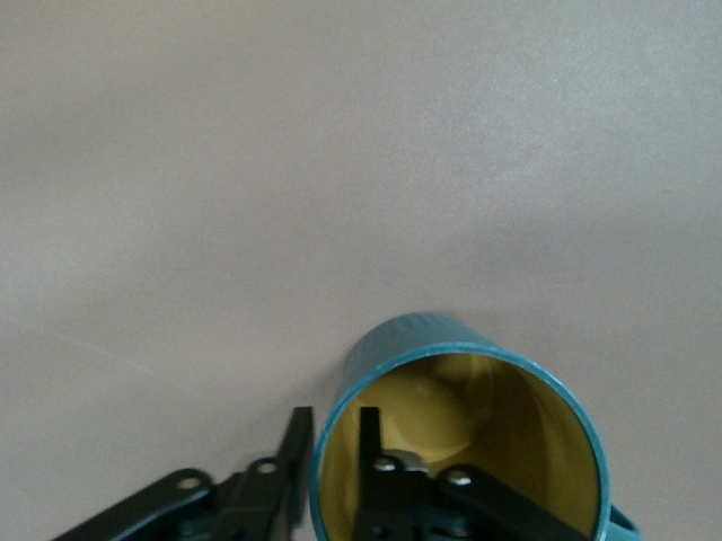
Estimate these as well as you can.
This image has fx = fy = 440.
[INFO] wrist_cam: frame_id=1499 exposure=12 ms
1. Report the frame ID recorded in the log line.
The frame ID is 1499.
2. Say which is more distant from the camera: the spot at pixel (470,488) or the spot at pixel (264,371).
The spot at pixel (264,371)
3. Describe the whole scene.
A blue cup with a yellow interior is near the bottom of the view, against a plain grey surface. Two black gripper fingers reach in from the bottom edge, one on either side of the cup's rim. The rest of the surface is empty.
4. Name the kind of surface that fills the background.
A plain, smooth grey surface
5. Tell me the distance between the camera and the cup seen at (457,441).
20.2 cm
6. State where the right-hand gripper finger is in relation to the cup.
Over the cup's opening
